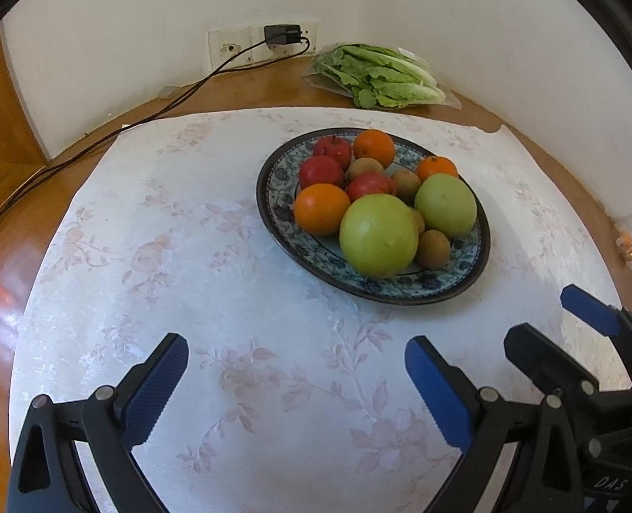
- how much farther is the plugged charger at (282,33) compared to the blue-patterned plate at (276,190)
A rough figure will do.
- approx. 7 inches
- In terms of distance to the camera, which is greater: the spot at (326,479) or the spot at (245,230)?
- the spot at (245,230)
- What is the Euclidean distance between the blue-patterned plate at (276,190) and the plugged charger at (282,33)? A rough figure will do.
- approx. 15 inches
- Estimate the camera's range to the spot at (115,65). A rough figure will do.
- approx. 10 inches
- From this vantage point, how far off is the spot at (152,464)? A rough figure will do.
- approx. 3 inches
